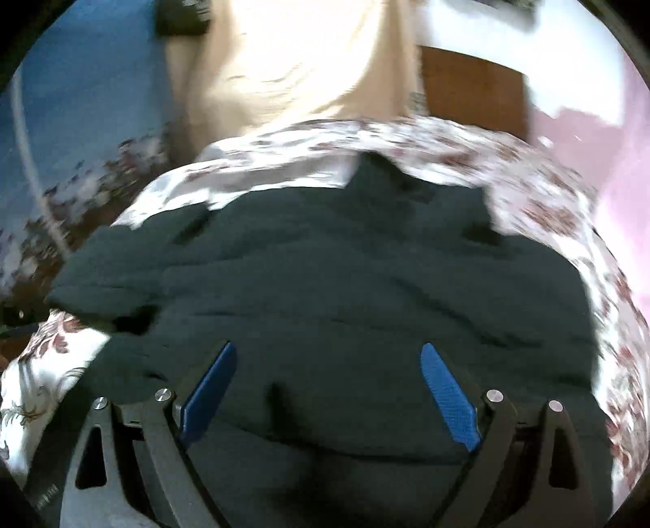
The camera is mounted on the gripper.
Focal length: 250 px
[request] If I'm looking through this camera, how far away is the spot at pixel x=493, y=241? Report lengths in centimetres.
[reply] 26.2
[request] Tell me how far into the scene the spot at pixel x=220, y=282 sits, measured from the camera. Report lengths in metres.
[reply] 0.228
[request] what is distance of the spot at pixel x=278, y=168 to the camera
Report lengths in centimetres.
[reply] 45.5
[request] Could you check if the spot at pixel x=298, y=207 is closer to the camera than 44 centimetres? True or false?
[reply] True
